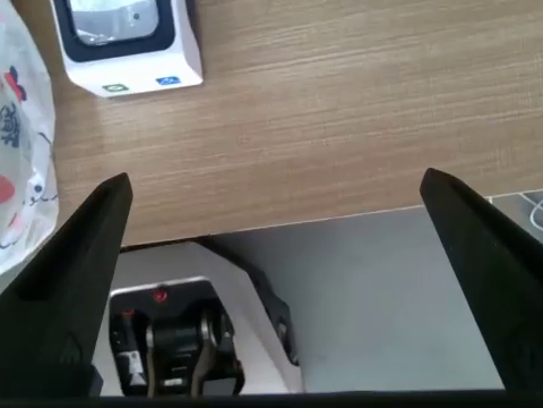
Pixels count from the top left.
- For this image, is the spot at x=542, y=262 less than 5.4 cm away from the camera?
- No.
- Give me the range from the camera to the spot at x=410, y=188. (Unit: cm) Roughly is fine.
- About 32 cm.
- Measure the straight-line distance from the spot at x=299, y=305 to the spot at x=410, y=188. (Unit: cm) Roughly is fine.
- About 83 cm.
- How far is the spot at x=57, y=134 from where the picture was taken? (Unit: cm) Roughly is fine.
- About 33 cm.
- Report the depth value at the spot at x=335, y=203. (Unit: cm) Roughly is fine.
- About 32 cm.
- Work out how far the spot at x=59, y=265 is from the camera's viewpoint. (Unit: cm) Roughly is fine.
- About 8 cm.
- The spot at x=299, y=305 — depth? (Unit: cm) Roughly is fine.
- About 109 cm.
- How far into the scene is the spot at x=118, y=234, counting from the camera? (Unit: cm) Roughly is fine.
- About 11 cm.
